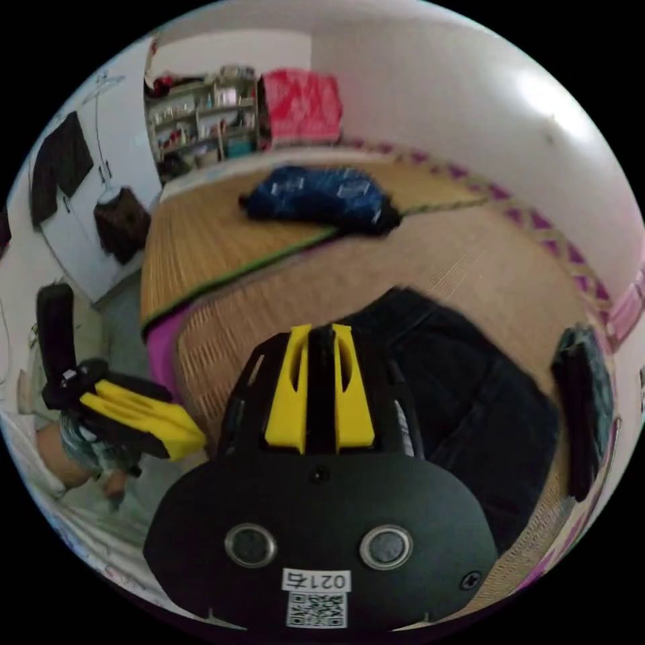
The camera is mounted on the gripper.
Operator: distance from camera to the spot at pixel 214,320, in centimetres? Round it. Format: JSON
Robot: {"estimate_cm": 20}
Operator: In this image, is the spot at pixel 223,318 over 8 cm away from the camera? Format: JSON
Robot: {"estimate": true}
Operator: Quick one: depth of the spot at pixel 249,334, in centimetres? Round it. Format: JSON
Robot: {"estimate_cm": 20}
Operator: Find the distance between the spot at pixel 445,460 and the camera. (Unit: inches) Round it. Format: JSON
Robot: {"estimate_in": 5}
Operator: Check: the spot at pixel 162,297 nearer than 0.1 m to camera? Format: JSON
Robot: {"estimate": false}
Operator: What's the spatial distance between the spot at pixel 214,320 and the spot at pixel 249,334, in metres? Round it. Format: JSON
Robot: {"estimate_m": 0.05}
